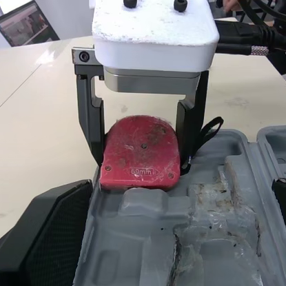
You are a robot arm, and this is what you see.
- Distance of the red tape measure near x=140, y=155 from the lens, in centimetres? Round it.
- 20 centimetres.
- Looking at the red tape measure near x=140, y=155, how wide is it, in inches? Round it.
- 2 inches.
